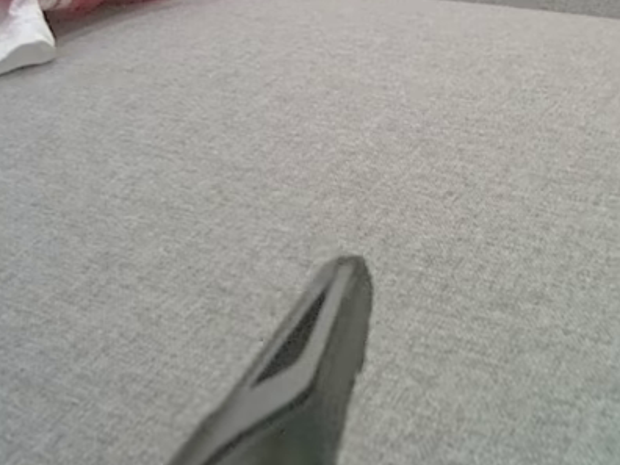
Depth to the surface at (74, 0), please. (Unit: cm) 36.4
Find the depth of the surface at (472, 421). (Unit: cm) 13.8
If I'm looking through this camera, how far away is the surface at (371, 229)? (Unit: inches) 7.5
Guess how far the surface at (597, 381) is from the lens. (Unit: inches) 5.4
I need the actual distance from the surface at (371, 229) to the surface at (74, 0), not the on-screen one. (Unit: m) 0.229
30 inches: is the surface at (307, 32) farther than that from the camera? No.
